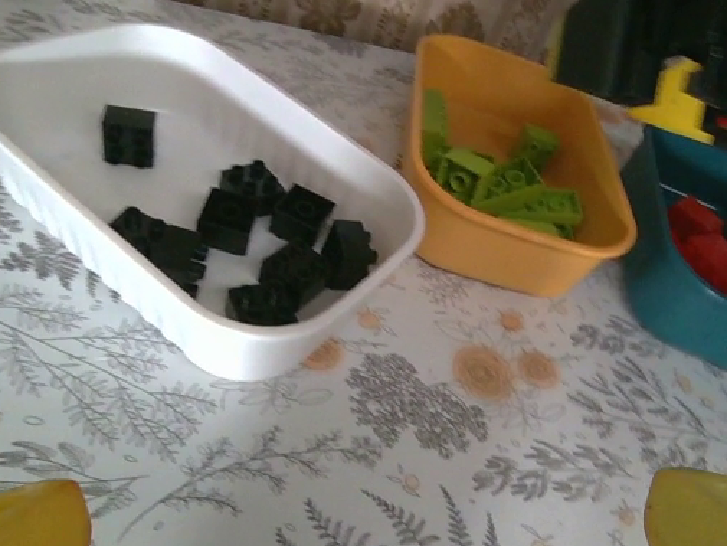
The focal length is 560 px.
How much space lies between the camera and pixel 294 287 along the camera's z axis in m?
0.320

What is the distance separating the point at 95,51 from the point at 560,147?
15.08 inches

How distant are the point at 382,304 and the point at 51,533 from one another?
0.284 metres

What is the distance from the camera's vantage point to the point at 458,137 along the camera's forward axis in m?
0.516

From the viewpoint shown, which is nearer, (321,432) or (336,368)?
(321,432)

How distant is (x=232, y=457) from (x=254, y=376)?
0.041 m

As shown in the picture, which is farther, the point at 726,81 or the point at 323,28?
the point at 323,28

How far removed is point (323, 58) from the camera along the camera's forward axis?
0.543 metres

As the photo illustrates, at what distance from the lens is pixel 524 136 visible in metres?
0.502

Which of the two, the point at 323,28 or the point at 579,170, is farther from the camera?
the point at 323,28

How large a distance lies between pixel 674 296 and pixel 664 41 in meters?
0.197

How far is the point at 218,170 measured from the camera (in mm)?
391

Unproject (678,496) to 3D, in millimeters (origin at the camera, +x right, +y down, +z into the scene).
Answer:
(48, 34, 84)

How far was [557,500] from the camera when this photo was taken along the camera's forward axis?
0.304 meters

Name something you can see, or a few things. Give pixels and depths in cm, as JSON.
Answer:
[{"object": "teal tray", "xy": [711, 333], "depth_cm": 38.5}]

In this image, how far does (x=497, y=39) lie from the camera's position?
0.627 meters

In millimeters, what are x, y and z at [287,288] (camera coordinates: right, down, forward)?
(-44, 9, 320)

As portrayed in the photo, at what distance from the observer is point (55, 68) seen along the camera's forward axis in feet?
1.109
